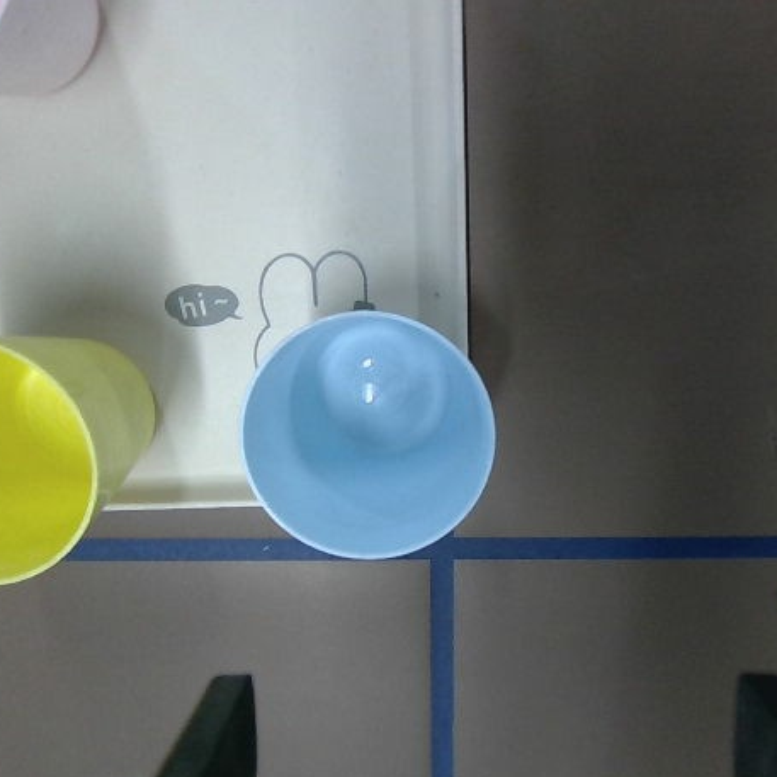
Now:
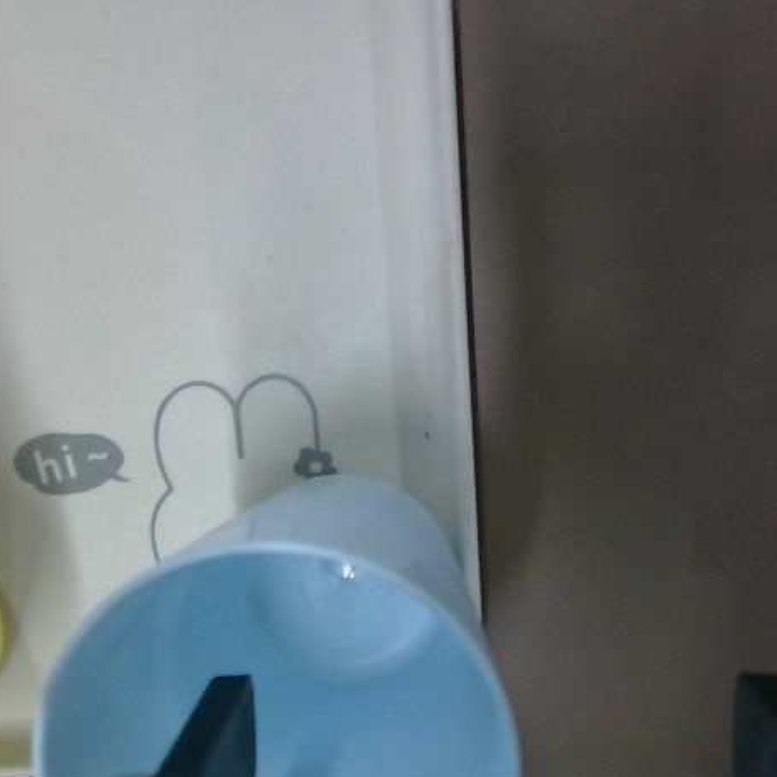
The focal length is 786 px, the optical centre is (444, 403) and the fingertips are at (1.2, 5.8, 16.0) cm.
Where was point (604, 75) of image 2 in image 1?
[557, 64]
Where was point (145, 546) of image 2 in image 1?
[249, 361]
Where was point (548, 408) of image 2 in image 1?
[516, 281]
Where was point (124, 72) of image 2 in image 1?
[250, 46]
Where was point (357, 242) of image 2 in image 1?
[397, 165]
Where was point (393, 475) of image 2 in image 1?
[414, 320]
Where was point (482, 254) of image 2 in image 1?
[476, 177]
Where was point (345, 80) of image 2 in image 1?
[392, 59]
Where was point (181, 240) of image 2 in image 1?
[282, 159]
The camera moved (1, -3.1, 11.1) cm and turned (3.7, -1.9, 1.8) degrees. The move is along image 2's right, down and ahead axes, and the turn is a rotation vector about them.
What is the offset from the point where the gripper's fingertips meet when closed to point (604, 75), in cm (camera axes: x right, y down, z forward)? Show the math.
In image 1: (557, 64)
Lens distortion: small
With the camera's turn undone = (557, 64) rotated by (-3.7, 1.9, -1.8) degrees = (571, 117)
Shift in y = 117 - 75 = 42 px
Pixels from centre = 117 - 403 = -286 px
Depth = (focal length * move down - pixels from centre * move ahead) / shift = (786 * (-3.1) - (-286) * 11.1) / 42 = (-2436.6 - (-3174.6)) / 42 = 738 / 42 = 17.6 cm
Right of the camera = (x - centre x) * depth / focal length = (604 - 444) * 17.6 / 786 = 3.6 cm
Down from the camera = (y - centre y) * depth / focal length = (75 - 403) * 17.6 / 786 = -7.3 cm
From the fingertips = (right, down, depth) - fingertips = (3.6, -7.3, 17.6) - (1.2, 5.8, 16.0) = (2.4, -13.1, 1.6) cm
Would closing now pinch that exact spot? no
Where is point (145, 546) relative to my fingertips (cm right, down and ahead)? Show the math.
In image 1: (249, 361)
Lens distortion: small
With the camera's turn undone = (249, 361) rotated by (-3.7, 1.9, -1.8) degrees = (276, 418)
Shift in x = 276 - 145 = 131 px
Pixels from centre = 276 - 444 = -168 px
Depth = (focal length * move right - pixels from centre * move ahead) / shift = (786 * 1 - (-168) * 11.1) / 131 = (786 - (-1864.8)) / 131 = 2650.8 / 131 = 20.2 cm
Right of the camera = (x - centre x) * depth / focal length = (145 - 444) * 20.2 / 786 = -7.7 cm
Down from the camera = (y - centre y) * depth / focal length = (546 - 403) * 20.2 / 786 = 3.7 cm
From the fingertips = (right, down, depth) - fingertips = (-7.7, 3.7, 20.2) - (1.2, 5.8, 16.0) = (-8.9, -2.1, 4.2) cm
Would closing now pinch that exact spot? no
